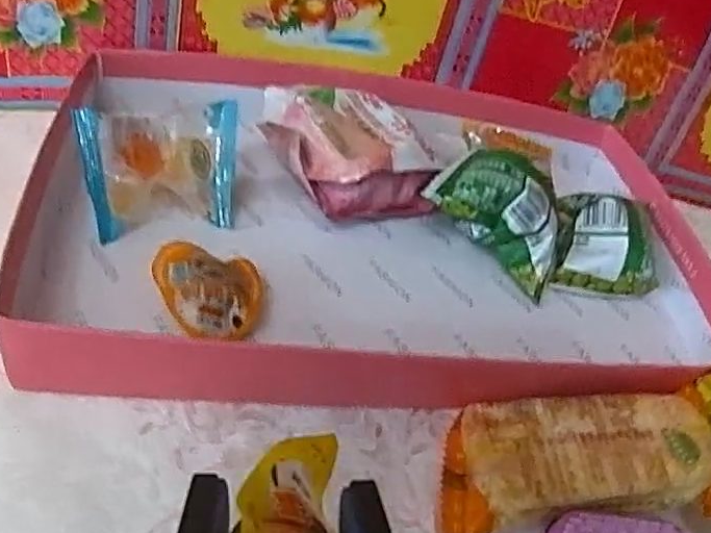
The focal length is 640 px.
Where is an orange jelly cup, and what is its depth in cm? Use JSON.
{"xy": [206, 290], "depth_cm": 19.9}
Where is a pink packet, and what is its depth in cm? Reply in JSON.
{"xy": [356, 147], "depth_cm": 24.0}
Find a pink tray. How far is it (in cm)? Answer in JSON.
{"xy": [356, 355], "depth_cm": 17.4}
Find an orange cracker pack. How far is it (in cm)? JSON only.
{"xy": [579, 459], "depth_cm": 17.0}
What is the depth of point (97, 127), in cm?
21.7
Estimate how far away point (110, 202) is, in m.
0.222
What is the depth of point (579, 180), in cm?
31.6
